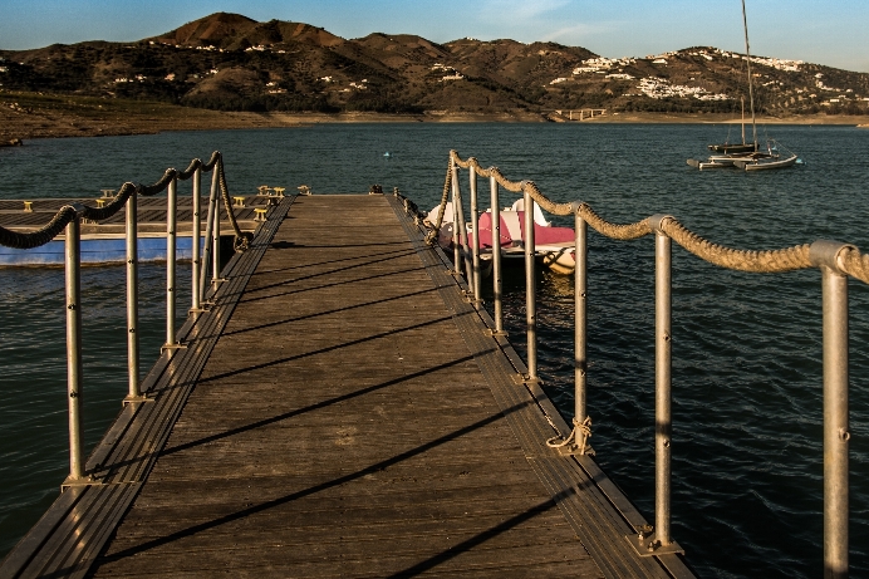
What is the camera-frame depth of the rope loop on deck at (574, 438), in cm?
517.6
